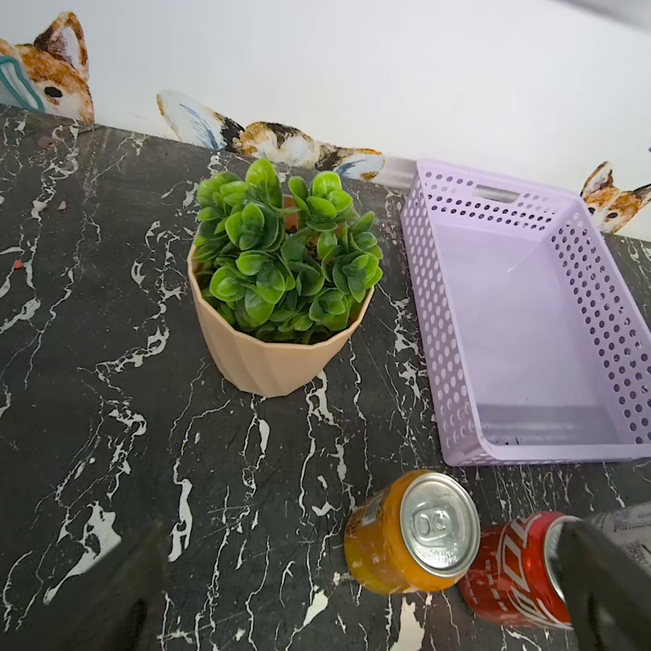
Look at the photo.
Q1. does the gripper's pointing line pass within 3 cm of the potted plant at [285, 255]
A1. no

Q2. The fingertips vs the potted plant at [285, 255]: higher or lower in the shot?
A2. lower

